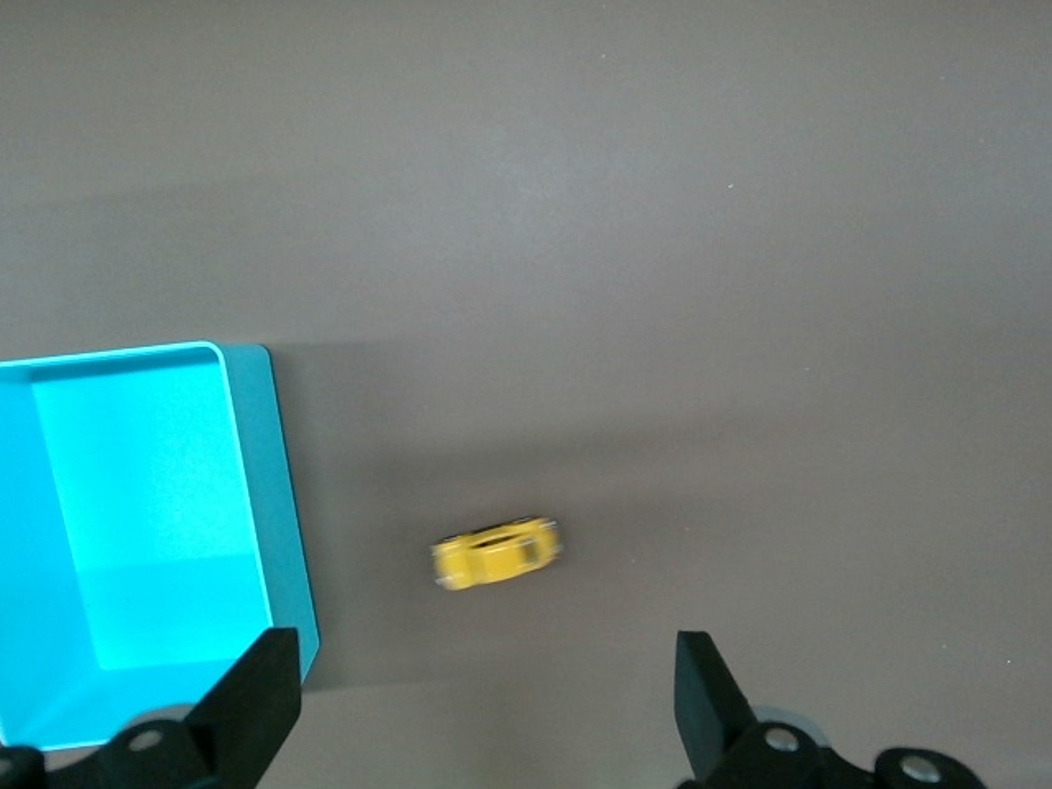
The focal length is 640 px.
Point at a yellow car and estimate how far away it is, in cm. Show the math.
Pixel: (502, 551)
Endpoints: (489, 528), (503, 578)
Span in pixels = sqrt((503 - 489)^2 + (578 - 528)^2) = 52 px
Real span ≈ 4.8 cm
Depth = focal length * real span / span in pixels = 640 * 4.8 / 52 = 59.1 cm
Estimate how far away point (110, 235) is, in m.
0.55
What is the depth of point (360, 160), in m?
0.54
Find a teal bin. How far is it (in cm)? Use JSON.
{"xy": [152, 549], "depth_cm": 60.8}
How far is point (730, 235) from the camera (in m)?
0.55
